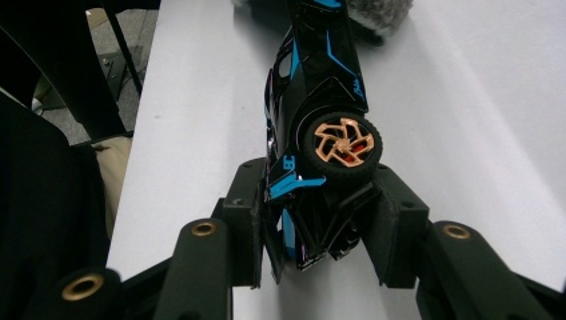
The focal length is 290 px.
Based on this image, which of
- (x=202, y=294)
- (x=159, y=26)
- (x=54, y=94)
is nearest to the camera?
(x=202, y=294)

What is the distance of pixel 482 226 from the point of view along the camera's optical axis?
13.2 centimetres

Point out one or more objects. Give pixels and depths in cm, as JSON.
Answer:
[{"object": "toy car", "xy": [314, 100], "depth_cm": 8.0}]

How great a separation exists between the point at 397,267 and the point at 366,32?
189 mm

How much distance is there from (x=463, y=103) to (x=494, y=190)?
5.7 cm

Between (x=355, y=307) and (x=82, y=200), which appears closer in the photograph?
(x=355, y=307)

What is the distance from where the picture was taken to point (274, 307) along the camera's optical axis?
120 millimetres

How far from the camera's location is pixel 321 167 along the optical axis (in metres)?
0.069

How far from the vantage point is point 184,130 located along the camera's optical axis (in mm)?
174

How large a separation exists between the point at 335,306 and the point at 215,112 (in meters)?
0.125

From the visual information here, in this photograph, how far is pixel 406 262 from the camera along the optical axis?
0.067 metres

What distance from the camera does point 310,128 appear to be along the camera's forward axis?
0.073 metres

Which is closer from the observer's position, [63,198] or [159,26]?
[63,198]

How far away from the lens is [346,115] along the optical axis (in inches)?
2.93

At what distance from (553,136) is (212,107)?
0.192 meters

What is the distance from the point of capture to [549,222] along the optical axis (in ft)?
0.431

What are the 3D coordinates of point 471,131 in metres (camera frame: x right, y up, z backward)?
(0.105, 0.016, -0.160)

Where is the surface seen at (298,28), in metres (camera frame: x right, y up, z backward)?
(0.005, 0.043, -0.094)
